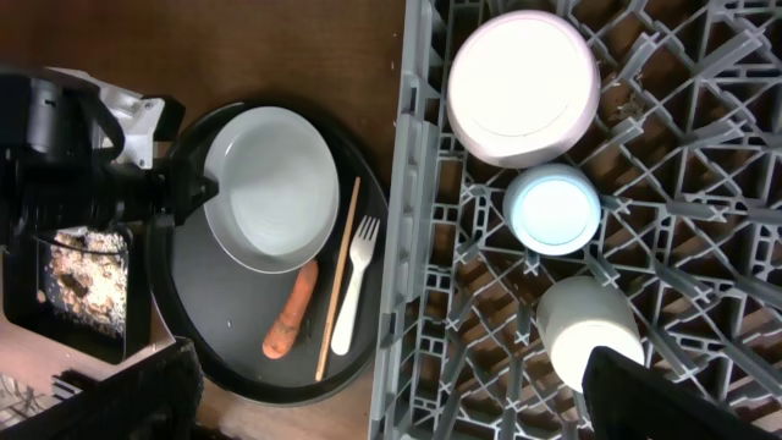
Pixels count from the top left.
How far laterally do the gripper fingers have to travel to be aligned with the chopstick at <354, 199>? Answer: 4 cm left
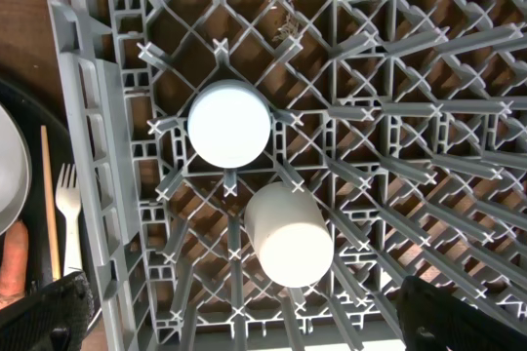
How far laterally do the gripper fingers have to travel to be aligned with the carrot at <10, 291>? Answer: 25 cm left
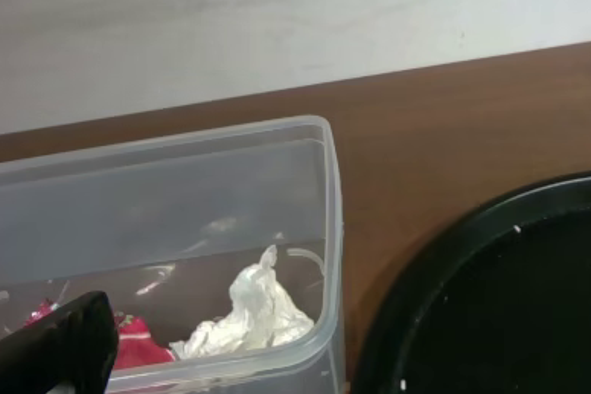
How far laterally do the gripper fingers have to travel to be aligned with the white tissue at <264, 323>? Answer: 5 cm left
